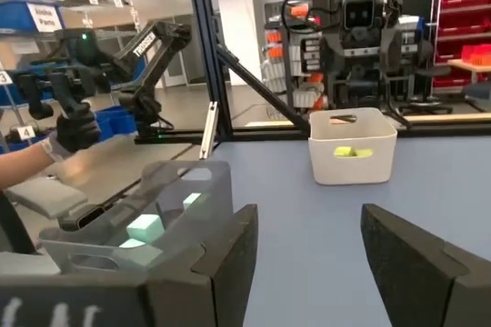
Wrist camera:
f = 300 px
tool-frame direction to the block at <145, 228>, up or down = down
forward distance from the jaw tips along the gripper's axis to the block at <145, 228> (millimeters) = 202
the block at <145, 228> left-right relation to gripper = left
